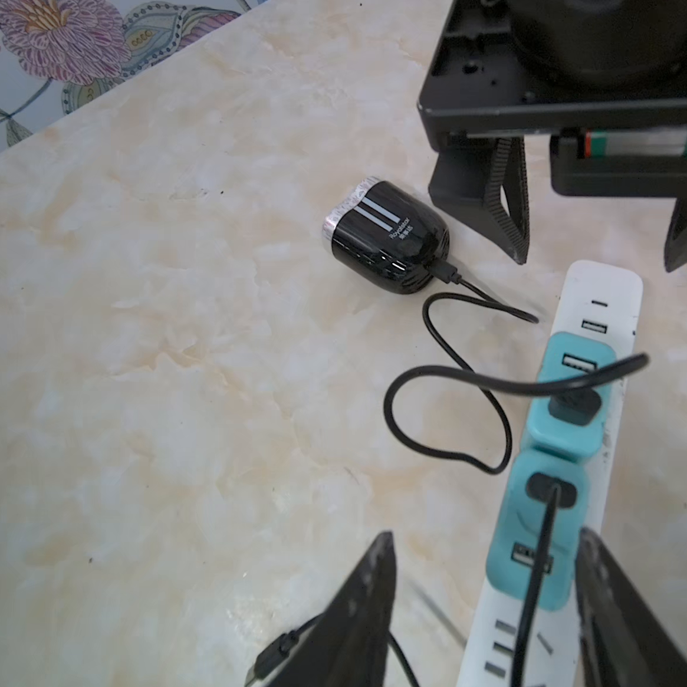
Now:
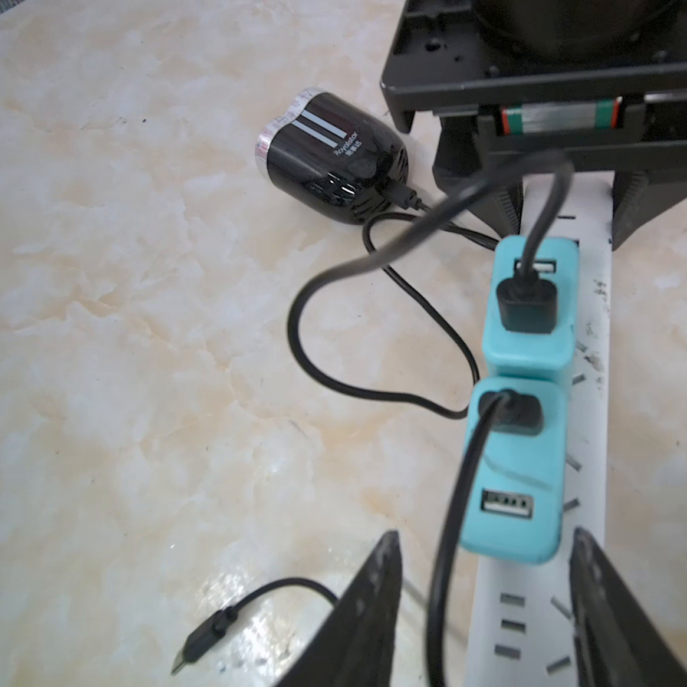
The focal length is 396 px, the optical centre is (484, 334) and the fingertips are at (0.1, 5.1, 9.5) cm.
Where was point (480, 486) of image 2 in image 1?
[513, 540]
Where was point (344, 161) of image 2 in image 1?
[395, 242]
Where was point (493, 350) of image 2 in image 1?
[536, 428]
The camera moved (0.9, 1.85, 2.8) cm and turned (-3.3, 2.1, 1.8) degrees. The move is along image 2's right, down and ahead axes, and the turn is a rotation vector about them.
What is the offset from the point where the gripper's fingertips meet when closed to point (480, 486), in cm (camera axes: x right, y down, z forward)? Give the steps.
In image 1: (513, 540)
Lens distortion: small
Without the rotation = (513, 540) rotated by (3.3, -2.1, -1.8) degrees = (504, 511)
Parallax in y = 511 − 486 = 25 px
Pixels from centre = 511 − 334 = 177 px
Depth = (focal length × move down − pixels from centre × move ahead) ÷ parallax = (396 × 1.85 − 177 × 2.8) ÷ 25 = (732.6 − 495.6) ÷ 25 = 237 ÷ 25 = 9.5 cm
Right of the camera ≈ -0.1 cm
Down from the camera ≈ 3.4 cm
From the fingertips = (right, down, depth) − fingertips = (-0.1, 3.4, 9.5) − (0.1, 5.1, 9.5) = (-0.2, -1.7, 0.0) cm
Would closing now pinch that exact spot? maybe
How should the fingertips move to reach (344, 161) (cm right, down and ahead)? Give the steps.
In image 1: (395, 242)
Lens distortion: small, but non-square pixels can throw off triangulation
Depth by eye ≈ 18.8 cm
Right of the camera ≈ -6.7 cm
Down from the camera ≈ -7.6 cm
From the fingertips = (right, down, depth) − fingertips = (-6.7, -7.6, 18.8) − (0.1, 5.1, 9.5) = (-6.8, -12.7, 9.3) cm
Would closing now pinch that exact spot? no
